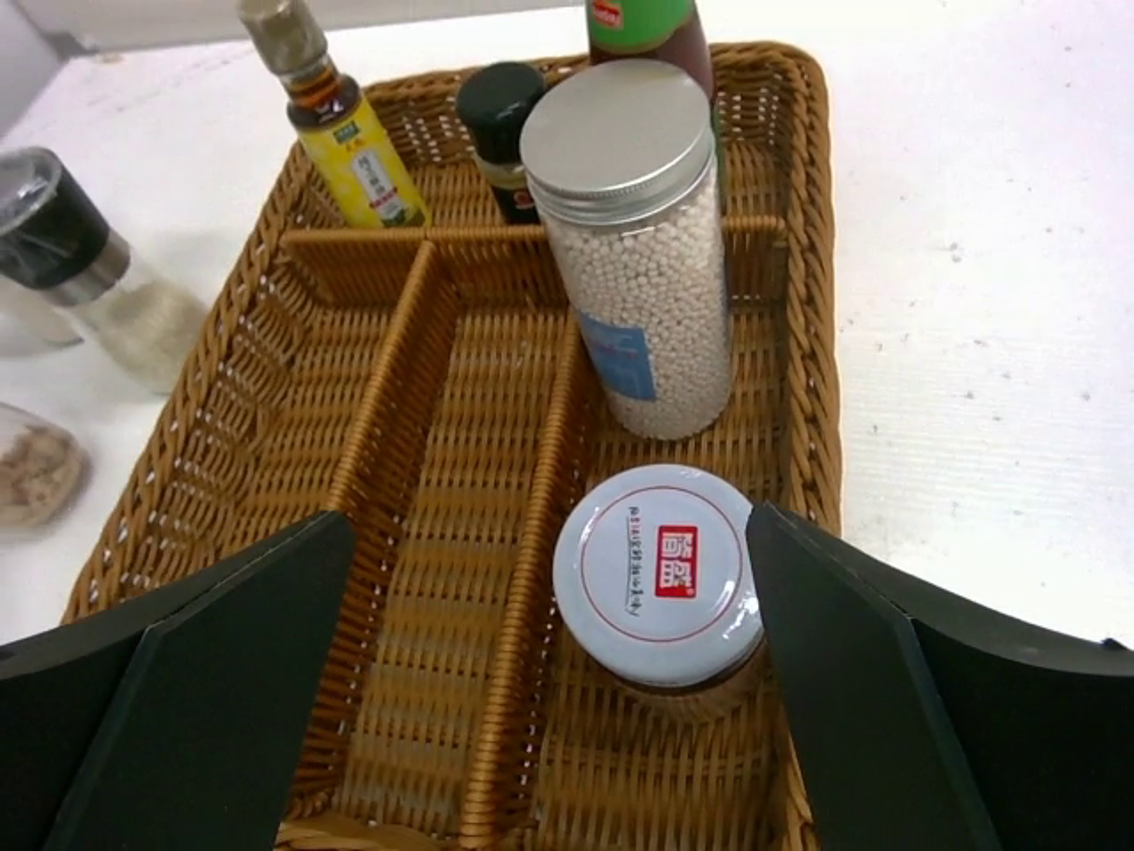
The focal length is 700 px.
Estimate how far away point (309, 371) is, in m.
0.387
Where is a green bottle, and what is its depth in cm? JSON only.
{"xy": [647, 25], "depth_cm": 25.1}
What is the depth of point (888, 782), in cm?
8.3
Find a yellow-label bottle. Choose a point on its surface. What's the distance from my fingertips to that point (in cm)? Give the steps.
Where the fingertips would meet: pixel (546, 522), depth ≈ 14.9 cm
Yellow-label bottle: pixel (337, 116), depth ≈ 32.2 cm
Ahead = object depth - fingertip depth = 32.2 - 14.9 = 17.3 cm
Right of the fingertips ≈ -10.3 cm
Down from the fingertips ≈ -16.6 cm
Total distance = sqrt(ahead^2 + right^2 + down^2) = sqrt(17.3^2 + (-10.3)^2 + (-16.6)^2) = 26.1 cm
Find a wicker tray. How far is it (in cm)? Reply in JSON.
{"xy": [229, 382], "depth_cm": 34.6}
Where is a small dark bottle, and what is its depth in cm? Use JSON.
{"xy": [505, 116], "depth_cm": 29.2}
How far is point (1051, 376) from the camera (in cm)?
30.4
